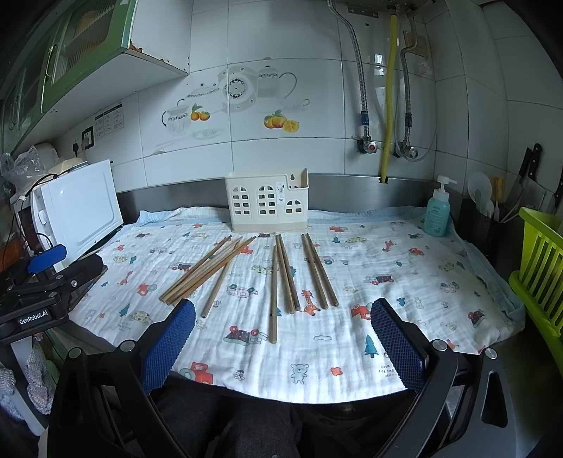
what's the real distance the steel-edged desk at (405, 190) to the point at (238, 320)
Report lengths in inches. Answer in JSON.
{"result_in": 23.8}
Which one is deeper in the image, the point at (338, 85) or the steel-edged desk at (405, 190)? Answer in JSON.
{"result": "steel-edged desk at (405, 190)"}
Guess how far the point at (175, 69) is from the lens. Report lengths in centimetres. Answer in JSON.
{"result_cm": 40.2}
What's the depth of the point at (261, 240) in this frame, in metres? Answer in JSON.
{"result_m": 0.495}
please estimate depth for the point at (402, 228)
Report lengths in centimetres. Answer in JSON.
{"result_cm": 51.4}
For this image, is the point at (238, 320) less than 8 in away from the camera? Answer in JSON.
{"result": false}
